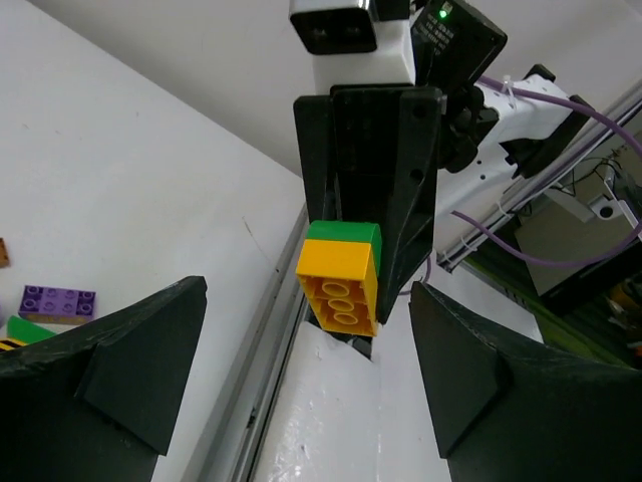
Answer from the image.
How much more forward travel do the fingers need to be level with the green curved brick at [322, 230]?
The green curved brick at [322, 230]: 4 centimeters.
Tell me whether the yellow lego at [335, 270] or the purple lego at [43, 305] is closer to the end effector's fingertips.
The yellow lego is the nearer one.
